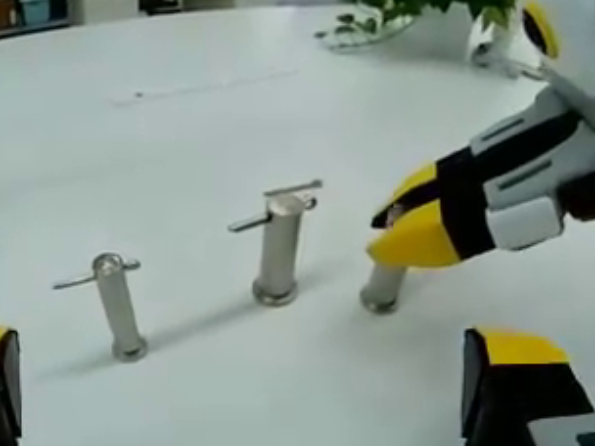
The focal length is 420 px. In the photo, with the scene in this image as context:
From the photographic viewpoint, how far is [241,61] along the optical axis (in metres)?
0.646

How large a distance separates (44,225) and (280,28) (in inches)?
32.19

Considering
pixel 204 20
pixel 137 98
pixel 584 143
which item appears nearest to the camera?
pixel 584 143

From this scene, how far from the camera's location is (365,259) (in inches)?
11.05

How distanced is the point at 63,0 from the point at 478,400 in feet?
15.952

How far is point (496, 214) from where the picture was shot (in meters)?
0.163

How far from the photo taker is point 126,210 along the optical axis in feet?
0.964

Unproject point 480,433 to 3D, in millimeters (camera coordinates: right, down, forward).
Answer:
(42, 48, 79)

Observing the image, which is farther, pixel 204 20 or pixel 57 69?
pixel 204 20

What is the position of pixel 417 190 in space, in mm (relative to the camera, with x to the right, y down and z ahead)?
(64, -16, 215)

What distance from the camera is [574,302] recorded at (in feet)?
0.836

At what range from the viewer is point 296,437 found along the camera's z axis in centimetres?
17.5

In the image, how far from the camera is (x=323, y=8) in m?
1.291

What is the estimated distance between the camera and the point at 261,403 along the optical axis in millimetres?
187

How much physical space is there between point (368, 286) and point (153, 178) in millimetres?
199

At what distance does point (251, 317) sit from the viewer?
231 mm

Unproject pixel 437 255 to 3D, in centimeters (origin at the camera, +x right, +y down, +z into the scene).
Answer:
(6.7, 1.7, 19.3)

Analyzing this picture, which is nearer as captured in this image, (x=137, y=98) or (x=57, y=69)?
(x=137, y=98)

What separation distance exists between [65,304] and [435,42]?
0.862 metres

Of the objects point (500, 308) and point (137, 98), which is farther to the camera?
point (137, 98)

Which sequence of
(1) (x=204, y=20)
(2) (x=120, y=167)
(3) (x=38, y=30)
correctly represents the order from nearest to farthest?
1. (2) (x=120, y=167)
2. (1) (x=204, y=20)
3. (3) (x=38, y=30)

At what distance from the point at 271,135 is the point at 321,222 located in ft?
0.490

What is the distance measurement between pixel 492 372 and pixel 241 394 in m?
0.132
